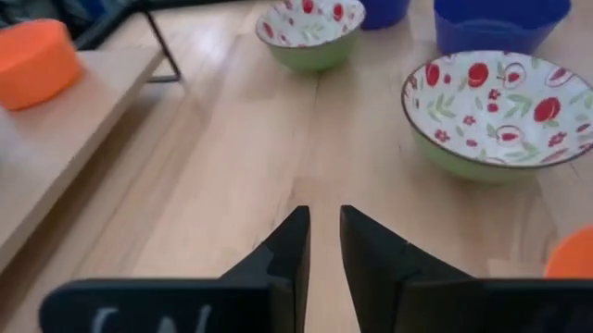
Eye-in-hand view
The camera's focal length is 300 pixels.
Which of the image's two halves, left or right, should you print if you want the blue bowl located at (501, 24) out of the print? Answer in JSON. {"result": "left"}
If the camera had to face the orange bowl located at (40, 64) squarely, which way would it rotate, right or left? Answer in JSON. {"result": "left"}
